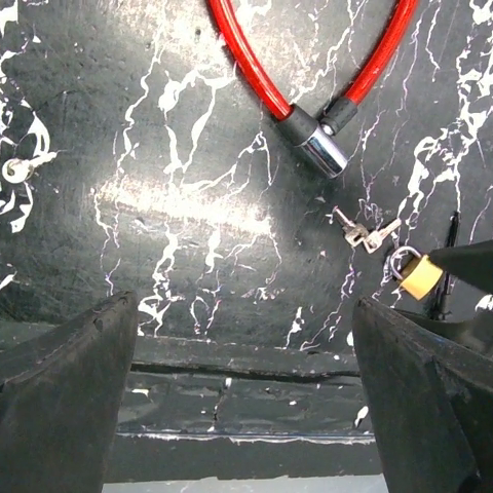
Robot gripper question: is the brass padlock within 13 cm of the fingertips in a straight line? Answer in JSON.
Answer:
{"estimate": false}
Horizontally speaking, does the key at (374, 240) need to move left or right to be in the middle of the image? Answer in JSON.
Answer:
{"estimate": "left"}
